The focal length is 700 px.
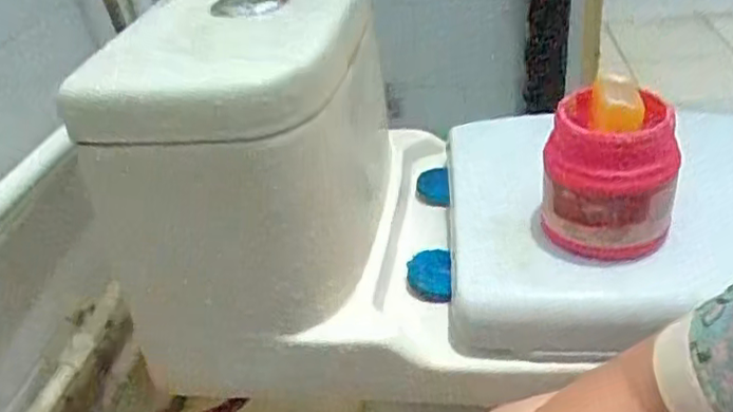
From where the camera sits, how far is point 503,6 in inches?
36.75

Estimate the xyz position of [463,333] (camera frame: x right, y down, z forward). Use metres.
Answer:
(0.077, 0.101, 0.555)

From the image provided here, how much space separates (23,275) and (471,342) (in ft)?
1.417

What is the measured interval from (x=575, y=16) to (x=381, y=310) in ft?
2.485

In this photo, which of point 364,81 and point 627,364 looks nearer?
point 627,364

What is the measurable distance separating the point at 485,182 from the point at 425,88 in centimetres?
26.6

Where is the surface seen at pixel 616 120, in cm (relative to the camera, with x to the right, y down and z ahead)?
(17.9, -6.1, 50.2)

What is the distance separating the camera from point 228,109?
1.500ft

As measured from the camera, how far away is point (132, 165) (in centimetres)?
50.0

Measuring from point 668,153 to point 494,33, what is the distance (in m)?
0.499

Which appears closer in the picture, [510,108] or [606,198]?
[606,198]

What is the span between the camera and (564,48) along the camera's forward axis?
3.754ft

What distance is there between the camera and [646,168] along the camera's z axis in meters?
0.500

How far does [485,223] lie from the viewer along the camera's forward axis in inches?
24.70

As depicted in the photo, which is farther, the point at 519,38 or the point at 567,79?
the point at 567,79

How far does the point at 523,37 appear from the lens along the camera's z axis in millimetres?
1081

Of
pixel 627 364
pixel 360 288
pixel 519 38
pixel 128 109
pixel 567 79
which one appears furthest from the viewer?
pixel 567 79

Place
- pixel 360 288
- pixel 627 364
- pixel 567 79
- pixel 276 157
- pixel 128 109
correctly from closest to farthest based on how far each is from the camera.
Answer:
pixel 627 364, pixel 128 109, pixel 276 157, pixel 360 288, pixel 567 79

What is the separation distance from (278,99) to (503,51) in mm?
619

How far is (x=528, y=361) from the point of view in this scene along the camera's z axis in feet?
1.798

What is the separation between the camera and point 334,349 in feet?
1.827

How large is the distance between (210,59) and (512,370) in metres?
0.400

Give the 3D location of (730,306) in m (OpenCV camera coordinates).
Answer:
(0.162, 0.045, 0.311)
